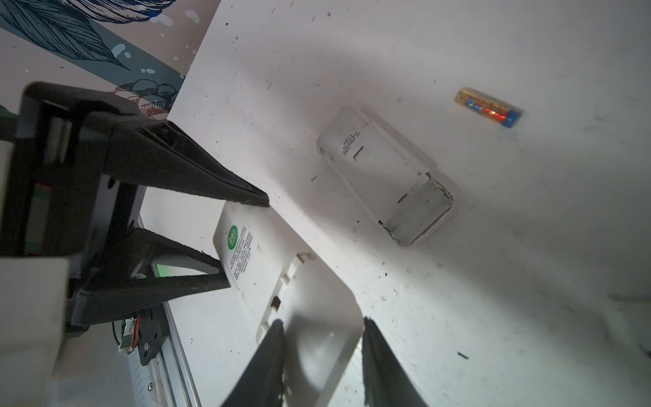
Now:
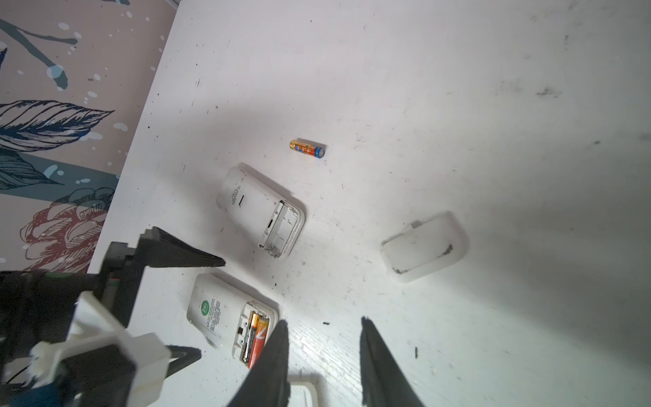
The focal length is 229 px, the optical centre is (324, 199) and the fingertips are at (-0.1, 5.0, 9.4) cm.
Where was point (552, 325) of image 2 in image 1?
out of view
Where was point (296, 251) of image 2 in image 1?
[429, 246]
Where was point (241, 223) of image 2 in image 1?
[353, 183]
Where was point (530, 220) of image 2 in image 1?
out of view
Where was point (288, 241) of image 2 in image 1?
[426, 231]
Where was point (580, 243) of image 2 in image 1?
out of view
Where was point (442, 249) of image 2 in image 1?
out of view
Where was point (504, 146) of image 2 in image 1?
out of view
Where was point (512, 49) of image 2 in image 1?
out of view
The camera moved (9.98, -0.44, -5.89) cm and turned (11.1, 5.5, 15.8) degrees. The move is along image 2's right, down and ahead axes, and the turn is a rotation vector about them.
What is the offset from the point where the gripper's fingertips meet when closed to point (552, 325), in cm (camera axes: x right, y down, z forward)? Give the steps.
Same point in image 1: out of view, so can't triangulate
Depth by eye ≈ 12.8 cm
Right of the camera ≈ 12.8 cm
Down from the camera ≈ 6.6 cm
From the fingertips = (right, down, depth) − fingertips = (12.8, 6.6, 12.8) − (-0.1, 5.0, 9.4) = (12.9, 1.6, 3.4) cm
Between the fingers? no
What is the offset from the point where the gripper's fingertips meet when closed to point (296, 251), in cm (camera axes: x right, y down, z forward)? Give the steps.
Same point in image 1: (429, 246)
Lens distortion: small
Without the rotation = (429, 246) rotated by (-11.1, -5.5, -15.8) degrees = (423, 263)
Parallax in x = 423 − 296 = 127 px
Pixels from centre = 423 − 324 = 99 px
Depth = (focal length × move right − pixels from centre × move ahead) ÷ parallax = (229 × 9.98 − 99 × (-5.89)) ÷ 127 = (2285.42 − (-583.11)) ÷ 127 = 2868.53 ÷ 127 = 22.6 cm
Right of the camera ≈ -2.8 cm
Down from the camera ≈ 4.8 cm
From the fingertips = (right, down, depth) − fingertips = (-2.8, 4.8, 22.6) − (-0.1, 5.0, 9.4) = (-2.7, -0.2, 13.2) cm
Between the fingers? no
